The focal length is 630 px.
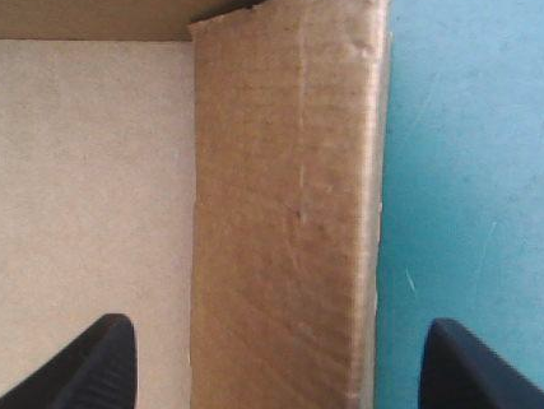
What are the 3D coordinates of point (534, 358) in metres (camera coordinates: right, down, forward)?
(0.092, 0.054, 0.224)

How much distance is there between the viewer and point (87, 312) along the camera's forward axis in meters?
0.248

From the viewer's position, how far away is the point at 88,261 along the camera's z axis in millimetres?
245

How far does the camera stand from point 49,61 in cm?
23.8

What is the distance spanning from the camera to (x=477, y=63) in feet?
0.707

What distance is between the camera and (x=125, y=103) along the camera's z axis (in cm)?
23.4

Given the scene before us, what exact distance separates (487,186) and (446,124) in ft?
0.085

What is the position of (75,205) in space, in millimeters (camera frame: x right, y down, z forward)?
(-76, 0, 243)

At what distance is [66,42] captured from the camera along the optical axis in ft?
0.771

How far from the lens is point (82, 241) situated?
0.244m

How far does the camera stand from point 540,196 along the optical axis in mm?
217

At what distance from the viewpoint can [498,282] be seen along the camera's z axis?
8.78 inches

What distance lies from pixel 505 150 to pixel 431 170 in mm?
25

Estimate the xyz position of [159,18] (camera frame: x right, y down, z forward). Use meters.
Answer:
(-0.034, -0.057, 0.192)

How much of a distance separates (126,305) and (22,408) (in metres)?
0.162

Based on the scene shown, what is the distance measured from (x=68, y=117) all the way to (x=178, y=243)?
64mm

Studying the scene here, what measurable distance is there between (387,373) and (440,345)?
0.133 metres

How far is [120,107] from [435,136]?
0.378 ft
